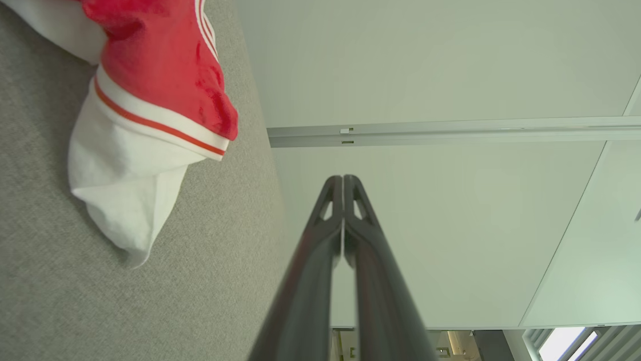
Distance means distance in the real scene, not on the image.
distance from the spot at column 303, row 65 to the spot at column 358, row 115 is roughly 17.1 centimetres
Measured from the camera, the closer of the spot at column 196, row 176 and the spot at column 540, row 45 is the spot at column 196, row 176.
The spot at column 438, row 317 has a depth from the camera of 106.7 centimetres.
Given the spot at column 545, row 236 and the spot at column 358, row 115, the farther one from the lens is the spot at column 545, row 236.
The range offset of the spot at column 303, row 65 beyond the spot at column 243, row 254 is 28.6 centimetres.
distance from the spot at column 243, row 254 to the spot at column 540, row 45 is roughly 63.4 centimetres
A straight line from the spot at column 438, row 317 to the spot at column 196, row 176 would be 113.6 centimetres long.
